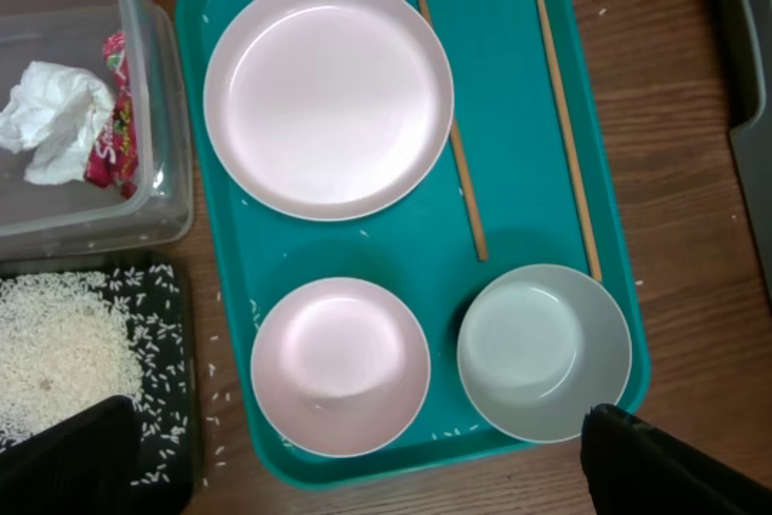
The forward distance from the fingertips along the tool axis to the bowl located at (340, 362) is 8.1 inches.
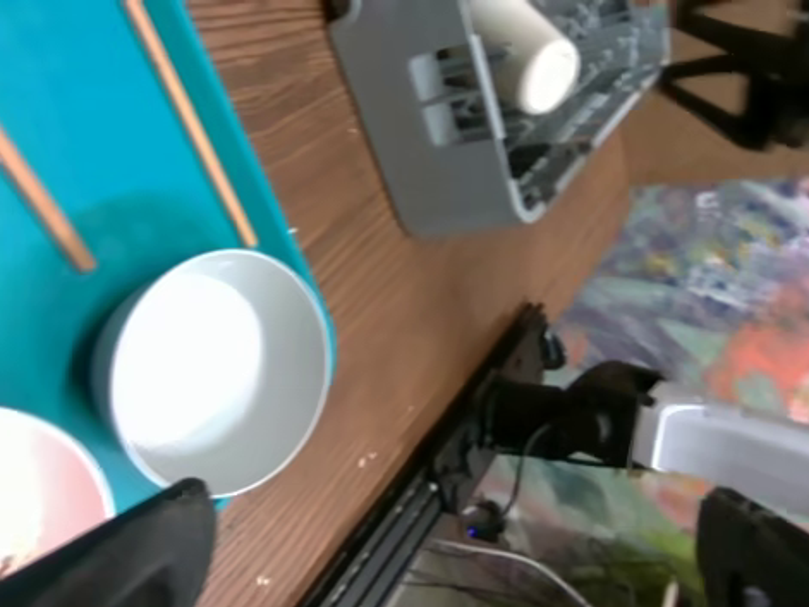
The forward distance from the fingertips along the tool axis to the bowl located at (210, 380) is 7.5 inches.
